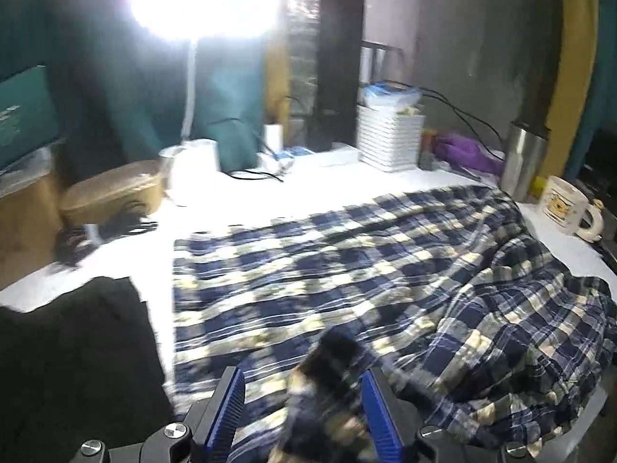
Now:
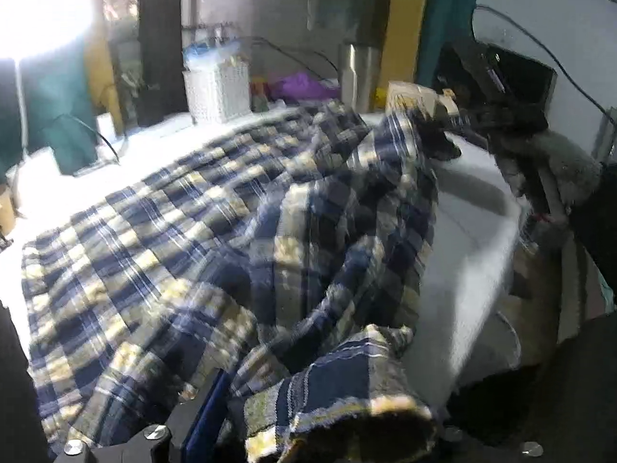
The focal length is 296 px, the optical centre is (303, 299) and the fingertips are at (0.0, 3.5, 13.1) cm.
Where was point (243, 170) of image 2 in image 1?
[412, 249]
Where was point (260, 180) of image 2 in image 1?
[427, 268]
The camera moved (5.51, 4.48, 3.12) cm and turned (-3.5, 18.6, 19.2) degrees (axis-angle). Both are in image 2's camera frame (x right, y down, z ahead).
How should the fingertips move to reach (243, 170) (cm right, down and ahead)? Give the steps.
Match in image 1: (412, 249)
Lens distortion: too large to triangulate
Estimated depth ≈ 28.9 cm
Right of the camera ≈ -6.4 cm
Down from the camera ≈ -13.7 cm
Offset = (right, down, depth) - fingertips = (-6.4, -13.7, 28.9) - (0.0, 3.5, 13.1) = (-6.4, -17.2, 15.8) cm
Between the fingers? no
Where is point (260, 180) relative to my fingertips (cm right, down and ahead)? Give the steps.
Match in image 1: (427, 268)
Lens distortion: too large to triangulate
Estimated depth ≈ 27.4 cm
Right of the camera ≈ -4.3 cm
Down from the camera ≈ -11.8 cm
Offset = (right, down, depth) - fingertips = (-4.3, -11.8, 27.4) - (0.0, 3.5, 13.1) = (-4.3, -15.3, 14.3) cm
Between the fingers? no
